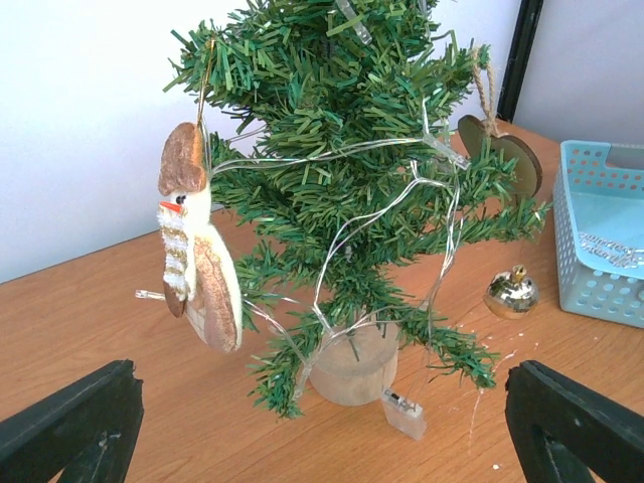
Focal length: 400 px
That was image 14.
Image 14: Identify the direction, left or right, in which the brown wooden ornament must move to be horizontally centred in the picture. Left
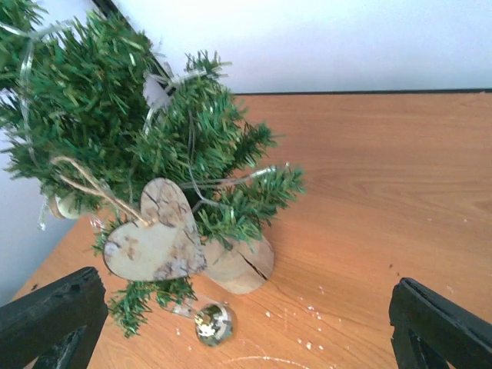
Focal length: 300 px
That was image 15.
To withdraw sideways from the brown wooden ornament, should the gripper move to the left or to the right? Right
